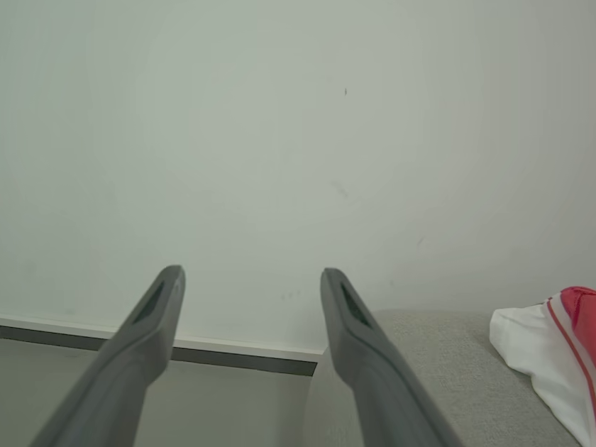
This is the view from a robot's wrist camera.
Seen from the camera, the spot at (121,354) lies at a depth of 69 mm.
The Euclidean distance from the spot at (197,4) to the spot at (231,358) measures 672 mm.
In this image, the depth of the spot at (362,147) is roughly 607 mm.
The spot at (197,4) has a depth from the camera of 530 mm.
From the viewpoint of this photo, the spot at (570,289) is 323 mm away.
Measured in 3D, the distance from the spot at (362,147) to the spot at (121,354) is 578 mm.
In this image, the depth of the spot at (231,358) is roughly 744 mm.
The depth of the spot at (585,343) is 292 mm.
